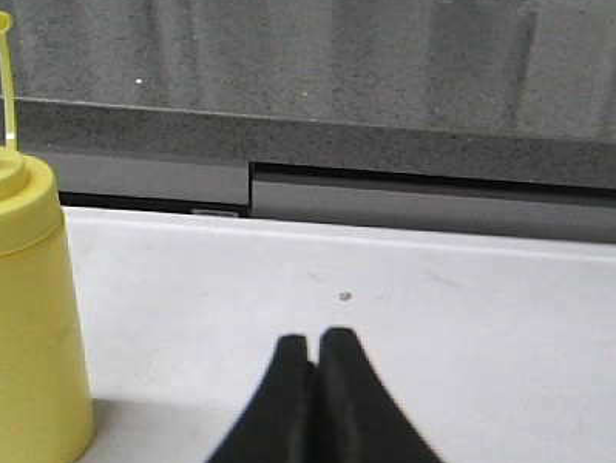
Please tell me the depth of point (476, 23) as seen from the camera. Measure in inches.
Looks like 30.4 in.
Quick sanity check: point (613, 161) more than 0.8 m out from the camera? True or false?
false
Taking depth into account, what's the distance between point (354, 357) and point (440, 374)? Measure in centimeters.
It comes to 39.2 cm.
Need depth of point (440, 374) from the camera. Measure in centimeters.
Maybe 48.2 cm.
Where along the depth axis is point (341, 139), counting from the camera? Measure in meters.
I'd say 0.569 m.
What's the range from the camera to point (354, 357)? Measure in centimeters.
About 10.4 cm from the camera.
